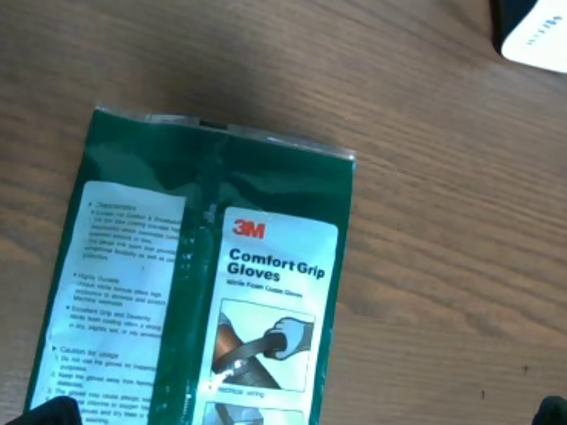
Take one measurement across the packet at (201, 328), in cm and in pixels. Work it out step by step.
Physical span: about 13.3 cm
Endpoints: (46, 309), (328, 345)
Apparent span = sqrt((328 - 46)^2 + (345 - 309)^2) = 284 px
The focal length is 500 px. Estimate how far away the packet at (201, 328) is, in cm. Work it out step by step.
Depth = focal length * physical span / apparent span = 500 * 13.3 / 284 = 23.4 cm
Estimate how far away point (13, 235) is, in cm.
23.2
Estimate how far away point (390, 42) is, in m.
0.337
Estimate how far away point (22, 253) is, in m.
0.232
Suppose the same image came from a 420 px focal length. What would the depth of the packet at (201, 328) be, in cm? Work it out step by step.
Depth = focal length * physical span / apparent span = 420 * 13.3 / 284 = 19.7 cm
